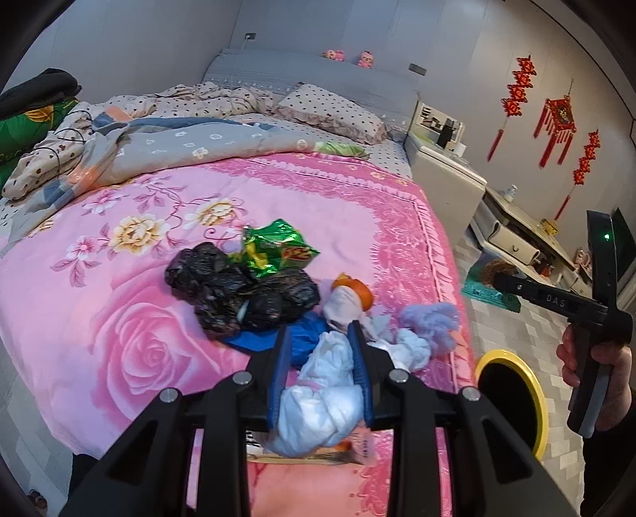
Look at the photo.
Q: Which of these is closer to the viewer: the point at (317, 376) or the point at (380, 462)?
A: point at (317, 376)
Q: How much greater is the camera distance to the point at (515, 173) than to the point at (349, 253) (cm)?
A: 142.8
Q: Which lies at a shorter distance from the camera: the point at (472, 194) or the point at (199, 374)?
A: point at (199, 374)
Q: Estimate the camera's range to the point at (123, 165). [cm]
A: 41.8
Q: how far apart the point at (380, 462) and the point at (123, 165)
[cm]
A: 71.3
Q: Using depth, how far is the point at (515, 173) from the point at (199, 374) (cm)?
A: 290.7
